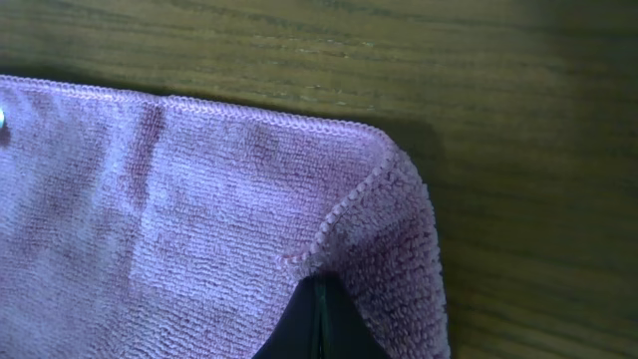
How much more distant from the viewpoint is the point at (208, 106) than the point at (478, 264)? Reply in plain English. The extra depth of the point at (208, 106) over the point at (478, 264) is 27 mm.
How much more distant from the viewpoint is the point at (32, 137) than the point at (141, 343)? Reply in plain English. The extra depth of the point at (32, 137) over the point at (141, 343) is 29 mm.
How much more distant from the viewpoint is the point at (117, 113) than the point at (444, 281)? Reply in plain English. The extra depth of the point at (117, 113) over the point at (444, 281) is 35 mm.
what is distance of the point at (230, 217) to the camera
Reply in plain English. The point at (230, 217) appears at a camera distance of 124 mm.
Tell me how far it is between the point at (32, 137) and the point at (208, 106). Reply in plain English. Measured in 3D, the distance from the point at (32, 137) to the point at (208, 106) is 96 mm.
